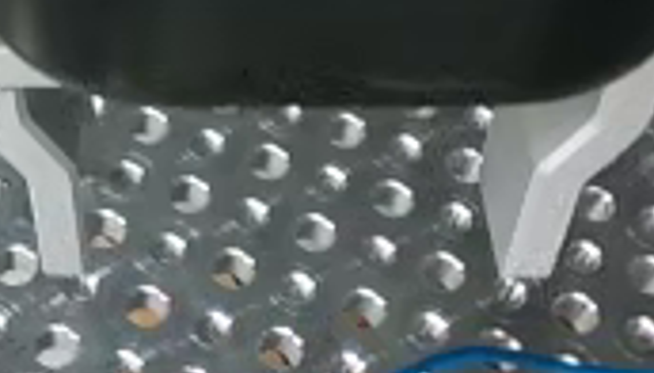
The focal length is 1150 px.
1. What is the distance between the camera and point column 188, row 329, in centimetres?
Roughly 22.9 cm.
2. How far back from the lens is point column 336, row 161, in centimetres?
Roughly 25.7 cm.
3. At what distance from the camera does point column 249, row 336 appear, in centimetres?
Roughly 23.1 cm.
